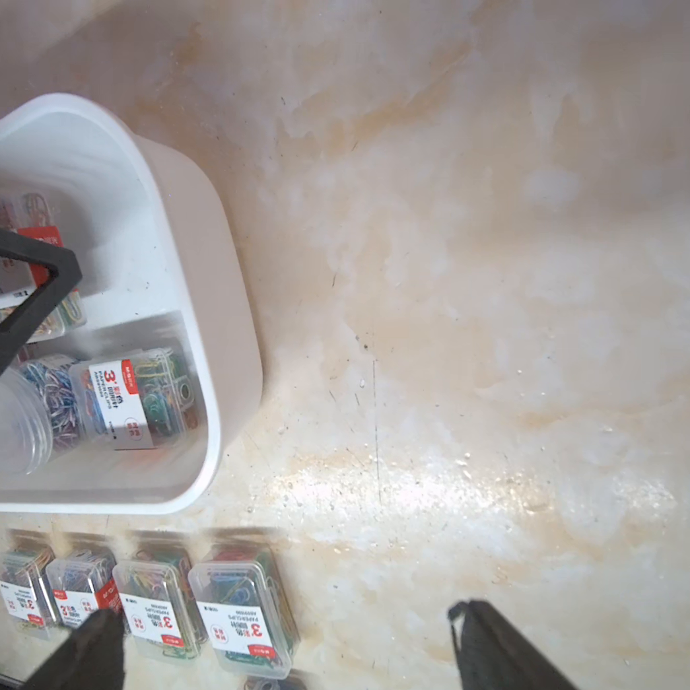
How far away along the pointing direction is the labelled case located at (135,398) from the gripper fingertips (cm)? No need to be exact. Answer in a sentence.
Along the gripper's pointing direction, the labelled case located at (135,398) lies ahead of the fingertips by 15 centimetres.
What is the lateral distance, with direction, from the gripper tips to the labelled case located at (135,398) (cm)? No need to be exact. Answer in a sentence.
Measured sideways from the fingers, the position of the labelled case located at (135,398) is 8 centimetres left.
